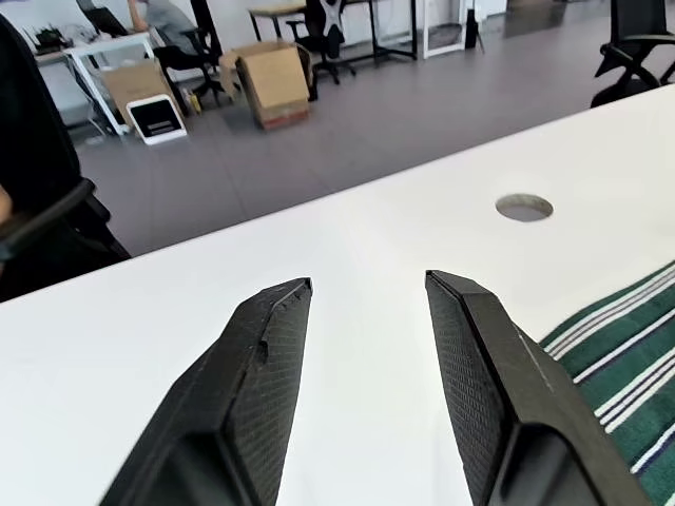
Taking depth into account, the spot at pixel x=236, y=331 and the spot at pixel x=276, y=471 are 3.2 cm apart.
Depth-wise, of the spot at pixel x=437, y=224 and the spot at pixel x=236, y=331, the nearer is the spot at pixel x=236, y=331.
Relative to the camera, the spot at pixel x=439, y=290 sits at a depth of 8.5 cm.
